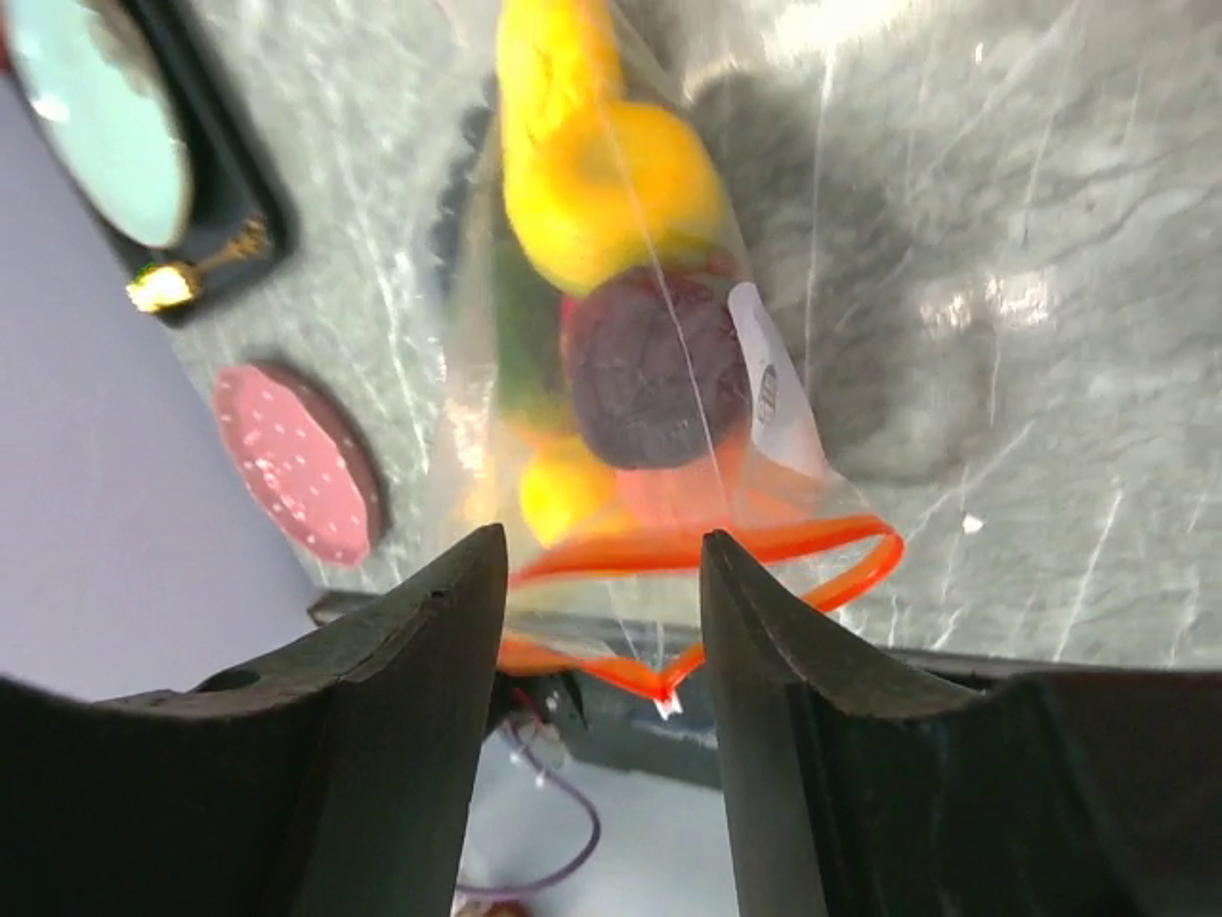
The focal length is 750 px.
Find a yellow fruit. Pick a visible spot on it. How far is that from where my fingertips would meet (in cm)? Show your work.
Where the fingertips would meet: pixel (598, 548), depth ≈ 14.9 cm
Yellow fruit: pixel (621, 191), depth ≈ 24.7 cm
Forward = object depth − fingertip depth = 24.7 − 14.9 = 9.8 cm
Right of the fingertips ≈ 0.4 cm
Down from the fingertips ≈ -10.5 cm
Distance = √(forward² + right² + down²) = √(9.8² + 0.4² + (-10.5)²) = 14.4 cm
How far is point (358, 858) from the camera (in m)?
0.07
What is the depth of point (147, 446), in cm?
70.4
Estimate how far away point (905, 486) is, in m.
0.33
